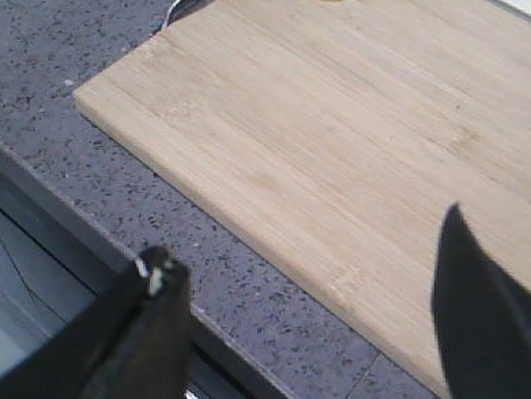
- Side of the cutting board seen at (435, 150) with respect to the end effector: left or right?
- To bring the tool in line with the cutting board seen at (435, 150), nudge it right.
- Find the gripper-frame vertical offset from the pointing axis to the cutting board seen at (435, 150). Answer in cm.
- For the arm to point straight at the cutting board seen at (435, 150), its up/down shift in the gripper frame is 8.1 centimetres down.
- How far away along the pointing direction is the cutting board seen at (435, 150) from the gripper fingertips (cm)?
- Projected onto the approach axis, the distance from the fingertips to the cutting board seen at (435, 150) comes to 24.0 centimetres.
